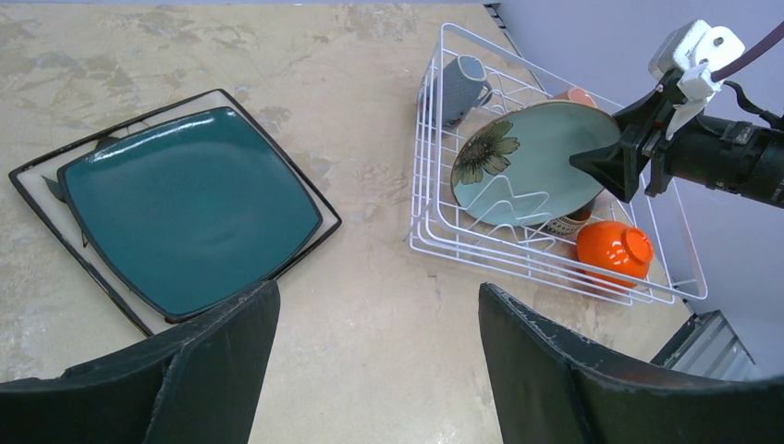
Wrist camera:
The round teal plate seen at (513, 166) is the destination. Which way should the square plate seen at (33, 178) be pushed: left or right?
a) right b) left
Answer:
a)
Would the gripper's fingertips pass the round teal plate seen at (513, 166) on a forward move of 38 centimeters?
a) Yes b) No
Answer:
a)
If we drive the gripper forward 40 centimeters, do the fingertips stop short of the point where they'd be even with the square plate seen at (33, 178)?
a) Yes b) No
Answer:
b)
